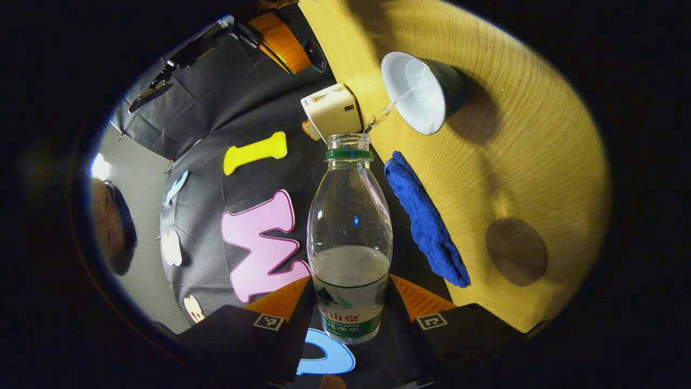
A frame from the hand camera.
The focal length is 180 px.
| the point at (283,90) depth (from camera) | 0.66 m. |
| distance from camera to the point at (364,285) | 0.09 m. |
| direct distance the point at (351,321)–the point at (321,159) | 0.51 m. |
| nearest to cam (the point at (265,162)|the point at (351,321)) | The point at (351,321). |
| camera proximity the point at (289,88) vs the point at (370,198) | The point at (370,198). |
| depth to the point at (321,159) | 0.54 m. |
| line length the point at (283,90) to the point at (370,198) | 0.88 m. |
